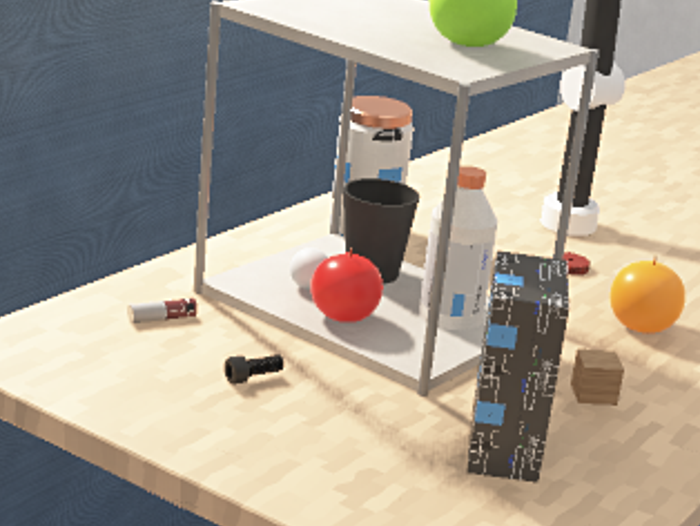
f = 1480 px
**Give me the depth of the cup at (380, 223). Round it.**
1.5 m

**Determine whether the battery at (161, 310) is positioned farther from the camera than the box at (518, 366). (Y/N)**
Y

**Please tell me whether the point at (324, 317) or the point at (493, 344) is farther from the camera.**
the point at (324, 317)

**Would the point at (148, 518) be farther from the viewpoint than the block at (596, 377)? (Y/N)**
Y

